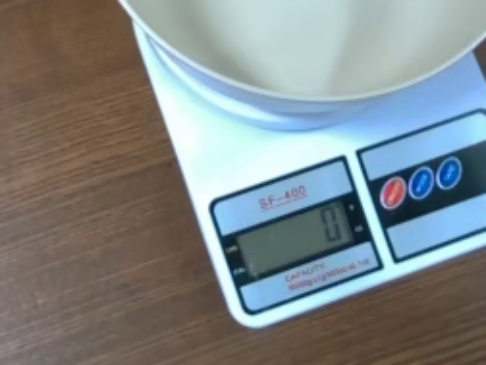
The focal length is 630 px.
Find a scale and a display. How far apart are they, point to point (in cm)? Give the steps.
Scale: pixel (346, 203), depth ≈ 29.1 cm
Display: pixel (307, 234), depth ≈ 28.9 cm
Difference in the image plane ≈ 2.3 cm
Depth difference = 29.1 - 28.9 = 0.2 cm
Straight-line distance = sqrt(difference in the image plane^2 + depth difference^2) = sqrt(2.3^2 + 0.2^2) = 2.3 cm
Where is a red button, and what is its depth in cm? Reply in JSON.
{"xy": [394, 190], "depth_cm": 29.3}
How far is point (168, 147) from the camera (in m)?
0.314
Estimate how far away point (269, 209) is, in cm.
28.8
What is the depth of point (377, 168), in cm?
29.3
